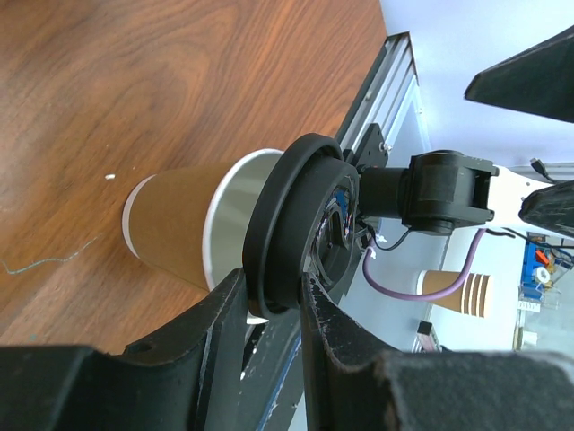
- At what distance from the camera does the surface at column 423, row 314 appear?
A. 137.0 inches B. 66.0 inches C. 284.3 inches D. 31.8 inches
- D. 31.8 inches
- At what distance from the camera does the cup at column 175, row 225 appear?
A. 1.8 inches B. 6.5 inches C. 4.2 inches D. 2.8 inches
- B. 6.5 inches
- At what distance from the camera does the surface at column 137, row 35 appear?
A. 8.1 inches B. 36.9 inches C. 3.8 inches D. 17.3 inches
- A. 8.1 inches
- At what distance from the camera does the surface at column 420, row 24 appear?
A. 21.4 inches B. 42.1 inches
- A. 21.4 inches
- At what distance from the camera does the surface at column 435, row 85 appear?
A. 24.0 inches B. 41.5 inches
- A. 24.0 inches
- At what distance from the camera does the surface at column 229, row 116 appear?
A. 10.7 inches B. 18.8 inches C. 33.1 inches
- A. 10.7 inches
